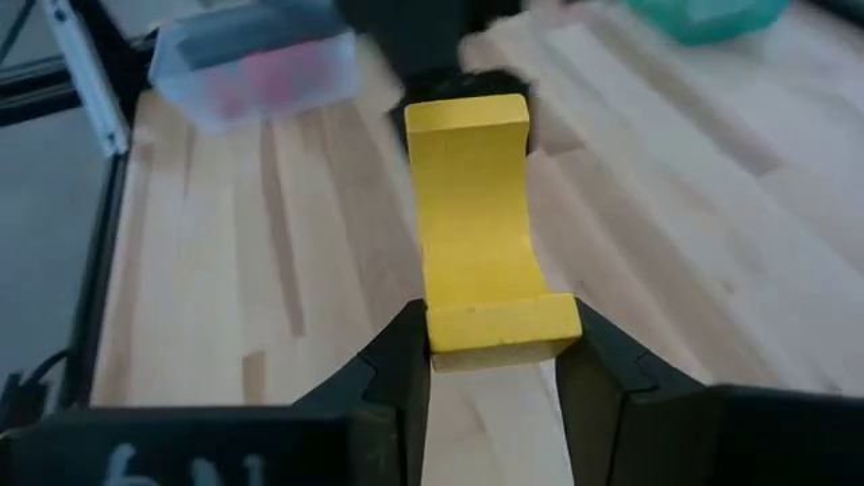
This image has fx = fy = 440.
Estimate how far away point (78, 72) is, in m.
0.423
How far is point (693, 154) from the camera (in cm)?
36.1
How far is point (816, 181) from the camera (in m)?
0.333
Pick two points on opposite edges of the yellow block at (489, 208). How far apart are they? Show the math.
True span ~ 6.4 cm
Edge pixels: (477, 98), (508, 363)
Apparent span = sqrt((508 - 477)**2 + (363 - 98)**2) = 267 px
